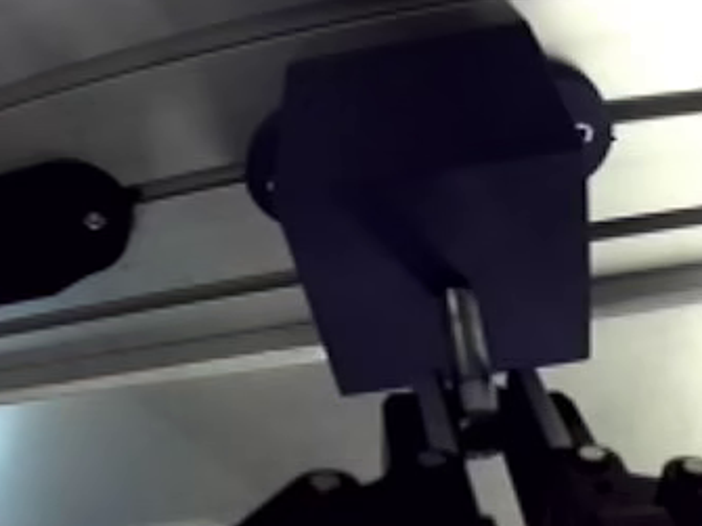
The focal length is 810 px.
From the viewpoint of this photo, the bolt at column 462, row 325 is 0.191 m away.
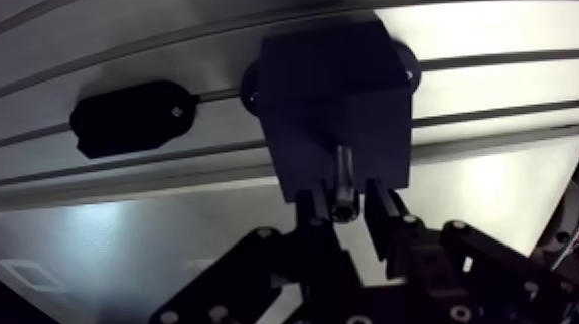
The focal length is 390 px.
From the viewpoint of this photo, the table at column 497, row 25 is 0.215 m away.
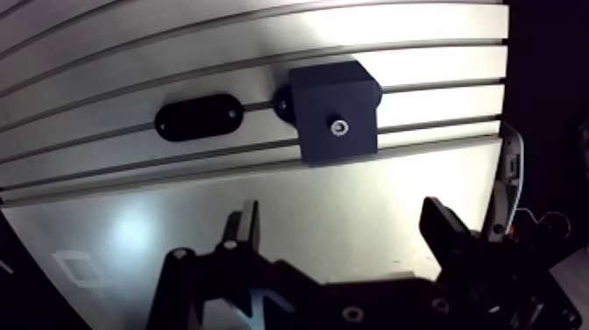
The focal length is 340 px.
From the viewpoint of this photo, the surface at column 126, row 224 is 0.445 m away.
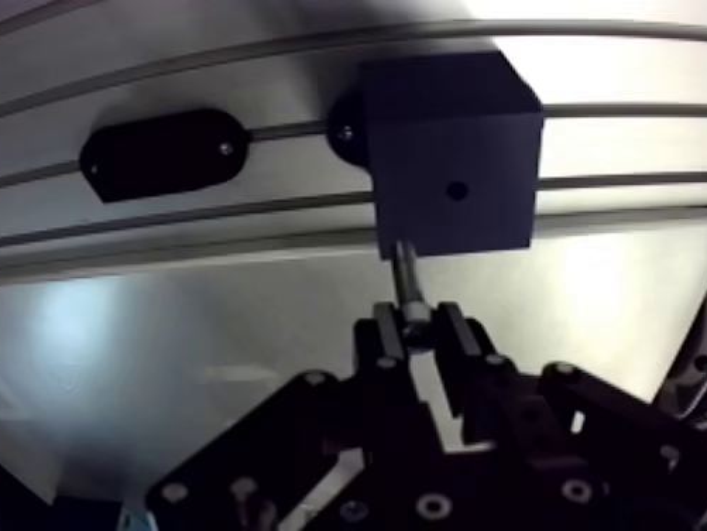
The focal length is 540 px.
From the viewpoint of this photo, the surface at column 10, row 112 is 0.274 m away.
